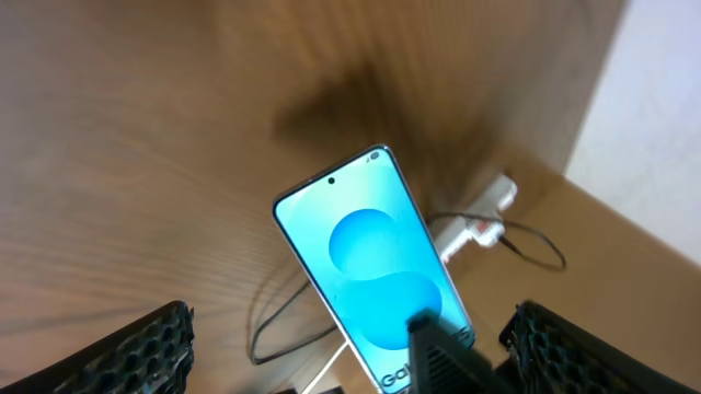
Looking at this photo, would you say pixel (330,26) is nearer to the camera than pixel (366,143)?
Yes.

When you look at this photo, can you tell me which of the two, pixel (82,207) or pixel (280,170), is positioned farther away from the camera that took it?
Pixel (280,170).

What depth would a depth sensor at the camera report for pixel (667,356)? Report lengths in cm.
~71.5 cm.

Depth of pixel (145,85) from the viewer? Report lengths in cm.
~14.9 cm.

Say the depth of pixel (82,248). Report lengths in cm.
~18.2 cm.

